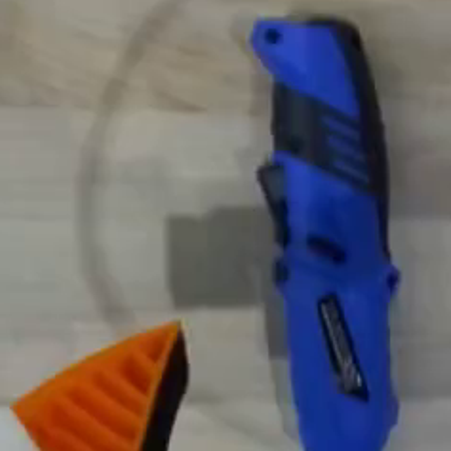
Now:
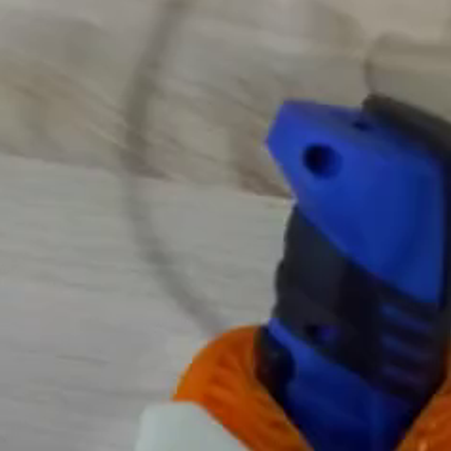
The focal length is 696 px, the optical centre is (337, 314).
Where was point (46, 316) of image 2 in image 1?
out of view
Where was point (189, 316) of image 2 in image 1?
[125, 230]
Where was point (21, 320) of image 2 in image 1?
out of view
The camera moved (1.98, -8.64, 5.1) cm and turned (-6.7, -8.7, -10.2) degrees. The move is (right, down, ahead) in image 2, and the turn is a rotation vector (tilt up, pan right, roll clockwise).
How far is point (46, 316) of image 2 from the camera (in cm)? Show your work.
Same point in image 1: out of view, so can't triangulate
Depth ≈ 26.5 cm
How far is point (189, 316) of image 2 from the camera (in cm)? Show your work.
Same point in image 1: (125, 230)
Lens distortion: small
With the camera's turn undone = (125, 230) rotated by (6.7, 8.7, 10.2) degrees = (257, 123)
Disparity in y = 123 - 316 = -193 px
Pixels from centre = 123 - 314 = -191 px
Depth = (focal length · move down - pixels from centre · move ahead) / disparity = (696 · (-8.64) - (-191) · 5.1) / (-193) = (-6013.44 - (-974.1)) / (-193) = -5039.34 / (-193) = 26.1 cm
